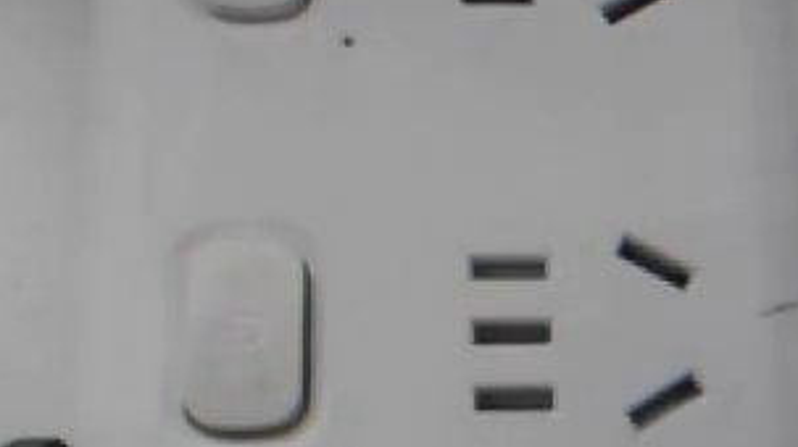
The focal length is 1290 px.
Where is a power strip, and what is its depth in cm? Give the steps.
Position in the image: (449, 419)
Opposite edges: (96, 186), (791, 186)
Apparent span = 791 − 96 = 695 px
True span ≈ 7.0 cm
Distance from the camera = focal length × true span / apparent span = 1290 × 7.0 / 695 = 13.0 cm
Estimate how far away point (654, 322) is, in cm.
12.6
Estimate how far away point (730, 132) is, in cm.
13.3
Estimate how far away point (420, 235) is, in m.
0.13
